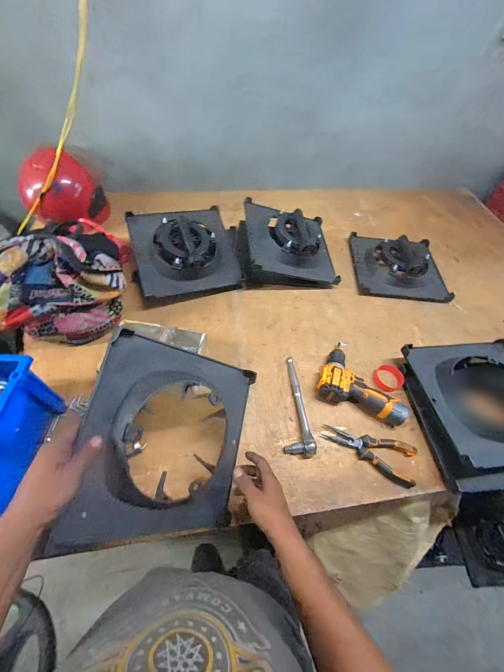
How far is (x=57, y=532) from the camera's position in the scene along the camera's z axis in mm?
354

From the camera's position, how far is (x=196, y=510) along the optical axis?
494 millimetres

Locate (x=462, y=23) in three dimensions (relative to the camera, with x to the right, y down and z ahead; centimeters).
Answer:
(69.8, -103.4, 91.4)

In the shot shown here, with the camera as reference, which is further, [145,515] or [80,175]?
[80,175]

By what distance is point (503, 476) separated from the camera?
549mm

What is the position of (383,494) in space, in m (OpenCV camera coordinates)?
(0.282, 0.341, 0.593)

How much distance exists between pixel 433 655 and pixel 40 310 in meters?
1.904

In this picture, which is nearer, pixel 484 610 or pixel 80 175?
pixel 80 175

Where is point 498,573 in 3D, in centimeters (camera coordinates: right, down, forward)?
(101.3, 97.7, 113.4)

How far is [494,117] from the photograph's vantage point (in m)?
1.088

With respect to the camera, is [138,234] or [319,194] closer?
[138,234]

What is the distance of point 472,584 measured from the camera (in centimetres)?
114.7

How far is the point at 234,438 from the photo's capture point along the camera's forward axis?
567mm

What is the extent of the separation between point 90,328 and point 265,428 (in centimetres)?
49.3

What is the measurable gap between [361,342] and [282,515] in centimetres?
52.9

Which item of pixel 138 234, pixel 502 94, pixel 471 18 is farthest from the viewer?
pixel 502 94

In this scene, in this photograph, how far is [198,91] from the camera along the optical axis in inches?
37.67

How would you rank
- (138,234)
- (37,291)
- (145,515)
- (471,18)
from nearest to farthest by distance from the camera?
(145,515) → (37,291) → (138,234) → (471,18)

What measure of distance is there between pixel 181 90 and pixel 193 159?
0.702ft

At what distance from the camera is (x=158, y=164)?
1093 mm

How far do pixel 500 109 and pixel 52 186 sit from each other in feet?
5.409

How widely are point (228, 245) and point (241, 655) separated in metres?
0.845

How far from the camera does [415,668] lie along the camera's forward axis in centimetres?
113.5
